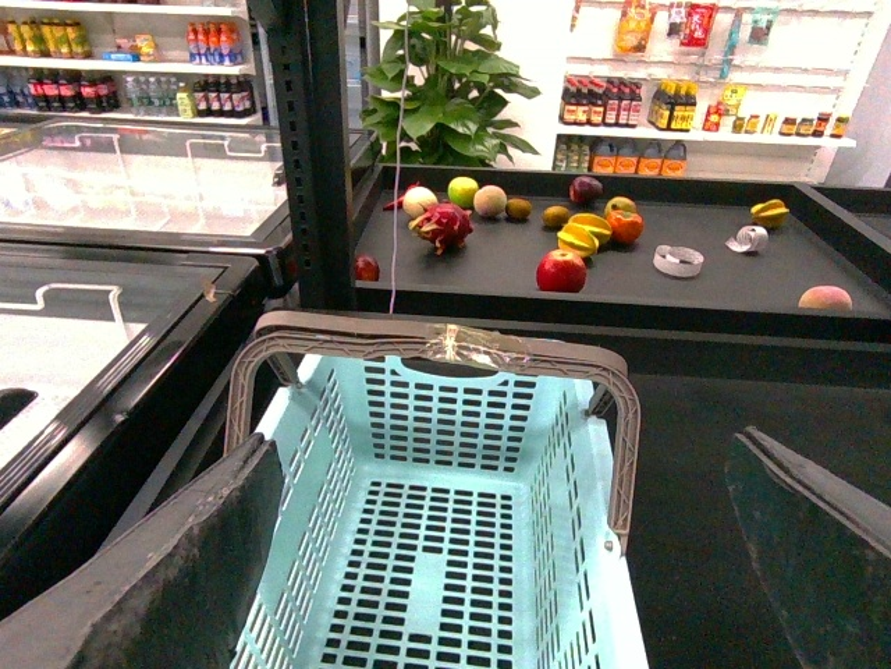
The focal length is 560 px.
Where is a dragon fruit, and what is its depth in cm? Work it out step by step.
Position in the image: (443, 223)
Opposite edges: (427, 210), (463, 243)
Apparent size = √((463 − 427)² + (243 − 210)²) = 49 px
Physical size ≈ 11.1 cm
Depth = focal length × physical size ÷ apparent size = 560 × 11.1 ÷ 49 = 126.9 cm
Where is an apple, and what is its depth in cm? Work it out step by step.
Position in the image: (561, 272)
Opposite edges: (536, 271), (586, 271)
Apparent size = 586 − 536 = 50 px
Physical size ≈ 9.8 cm
Depth = focal length × physical size ÷ apparent size = 560 × 9.8 ÷ 50 = 109.8 cm
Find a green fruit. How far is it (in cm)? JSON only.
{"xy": [462, 187], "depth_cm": 149.9}
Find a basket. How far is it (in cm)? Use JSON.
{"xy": [443, 540], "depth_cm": 60.3}
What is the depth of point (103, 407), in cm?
55.5
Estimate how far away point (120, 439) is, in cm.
53.6
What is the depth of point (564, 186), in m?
1.62
